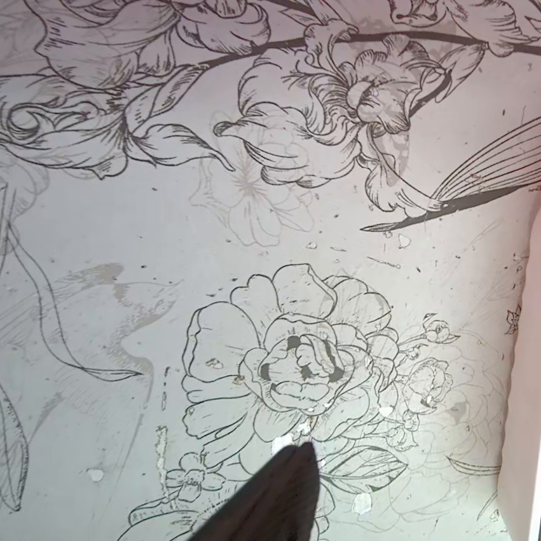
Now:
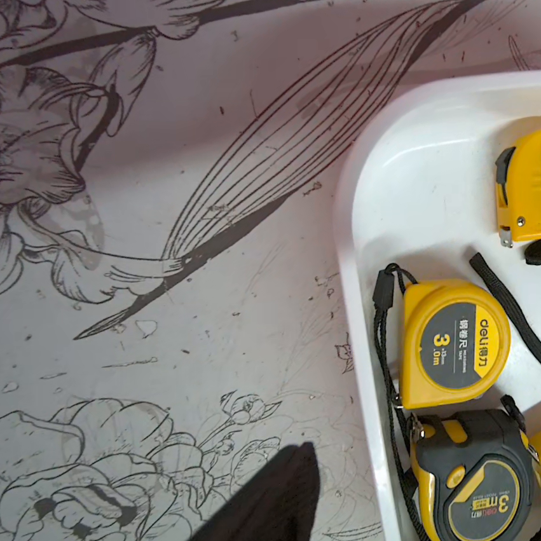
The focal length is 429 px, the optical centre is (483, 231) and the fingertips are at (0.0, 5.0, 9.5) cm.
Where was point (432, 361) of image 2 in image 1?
out of view
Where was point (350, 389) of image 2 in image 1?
[505, 348]
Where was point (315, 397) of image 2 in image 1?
[481, 343]
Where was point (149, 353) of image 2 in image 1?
[398, 260]
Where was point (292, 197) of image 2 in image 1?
[521, 189]
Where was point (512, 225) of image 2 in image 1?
out of view
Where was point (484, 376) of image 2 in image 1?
out of view
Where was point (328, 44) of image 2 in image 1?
out of view
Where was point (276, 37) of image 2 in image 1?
out of view
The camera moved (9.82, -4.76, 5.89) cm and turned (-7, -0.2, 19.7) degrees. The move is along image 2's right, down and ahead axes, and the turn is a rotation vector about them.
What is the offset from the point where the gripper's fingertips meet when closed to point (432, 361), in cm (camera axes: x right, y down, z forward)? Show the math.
Same point in image 1: out of view, so can't triangulate
Estimated depth ≈ 20.2 cm
Right of the camera ≈ -2.4 cm
Down from the camera ≈ 5.8 cm
From the fingertips = (right, down, depth) - fingertips = (-2.4, 5.8, 20.2) - (0.0, 5.0, 9.5) = (-2.4, 0.8, 10.7) cm
Between the fingers? no
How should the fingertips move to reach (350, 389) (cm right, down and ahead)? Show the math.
Same point in image 1: (505, 348)
Lens distortion: small
Corrected for the turn = (505, 348) rotated by (7, 0.2, -19.7) degrees = (534, 280)
Shift in x = 534 - 350 = 184 px
Pixels from centre = 534 - 483 = 51 px
Depth = (focal length × move right - pixels from centre × move ahead) / shift = (429 × 9.82 - 51 × 5.89) / 184 = (4212.78 - 300.39) / 184 = 3912.39 / 184 = 21.3 cm
Right of the camera ≈ -6.6 cm
Down from the camera ≈ 7.3 cm
From the fingertips = (right, down, depth) - fingertips = (-6.6, 7.3, 21.3) - (0.0, 5.0, 9.5) = (-6.6, 2.3, 11.8) cm
Between the fingers? no
